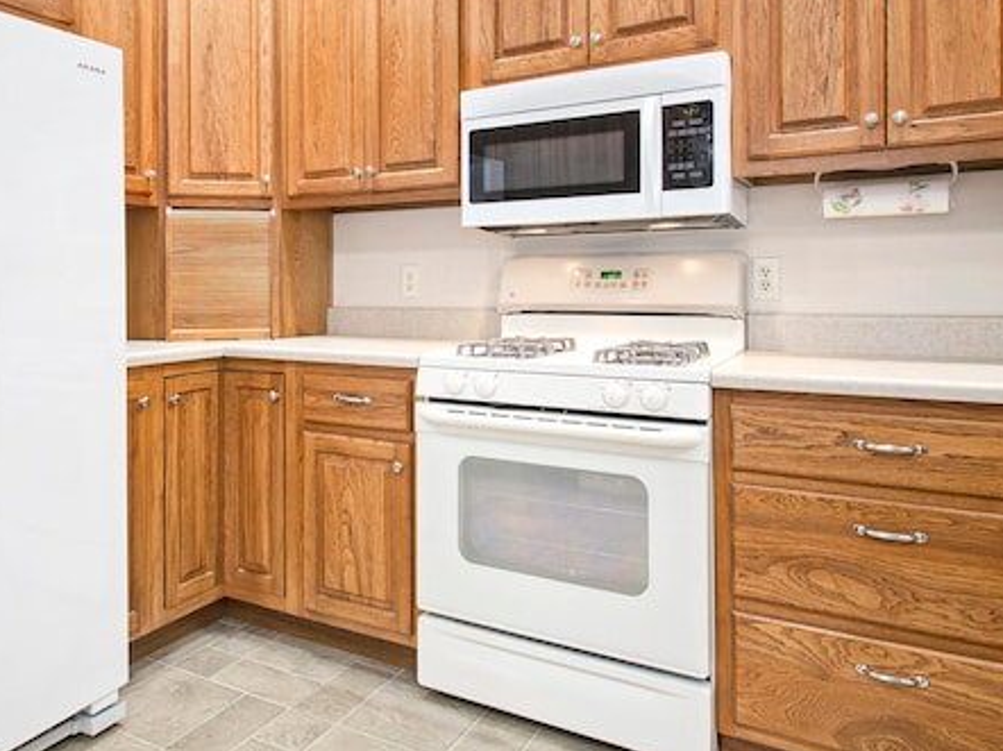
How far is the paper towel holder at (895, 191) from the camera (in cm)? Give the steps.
Opposite edges: (813, 188), (957, 179)
Physical size ~ 39.0 cm
Size in pixels = sqrt((957 - 813)**2 + (188 - 179)**2) = 144 px
Focal length ~ 790 px
Depth = focal length * physical size / size in pixels = 790 * 39.0 / 144 = 214.0 cm
